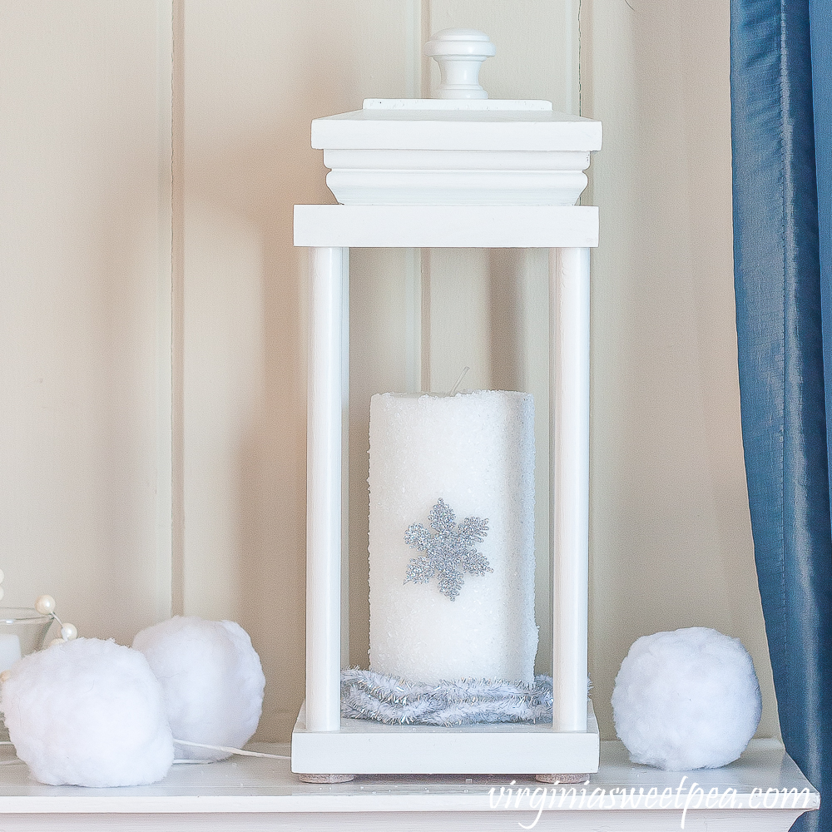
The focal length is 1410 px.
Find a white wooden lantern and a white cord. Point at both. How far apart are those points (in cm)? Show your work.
White wooden lantern: at (449, 204), depth ≈ 64.9 cm
White cord: at (232, 750), depth ≈ 69.6 cm
Difference in the image plane ≈ 28.3 cm
Depth difference = 69.6 - 64.9 = 4.7 cm
Distance = √(difference in the image plane² + depth difference²) = √(28.3² + 4.7²) = 28.7 cm
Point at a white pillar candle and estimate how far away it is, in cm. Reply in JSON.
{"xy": [469, 485], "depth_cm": 67.0}
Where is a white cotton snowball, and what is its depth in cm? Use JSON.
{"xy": [685, 700], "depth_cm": 66.6}
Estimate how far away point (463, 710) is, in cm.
65.5
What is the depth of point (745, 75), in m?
0.704
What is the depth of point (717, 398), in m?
0.771
